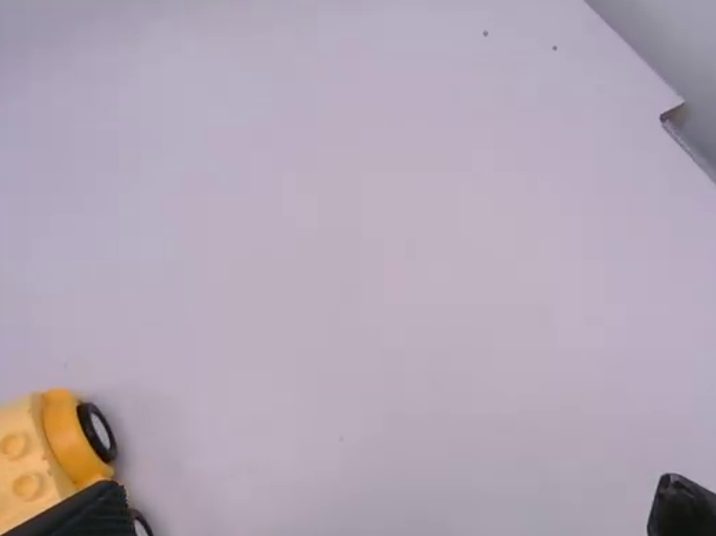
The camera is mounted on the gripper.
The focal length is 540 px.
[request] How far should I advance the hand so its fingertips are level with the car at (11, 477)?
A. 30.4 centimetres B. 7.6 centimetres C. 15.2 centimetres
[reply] B
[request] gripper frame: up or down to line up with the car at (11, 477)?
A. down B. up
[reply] A
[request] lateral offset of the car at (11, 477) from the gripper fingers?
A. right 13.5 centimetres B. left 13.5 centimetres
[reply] B
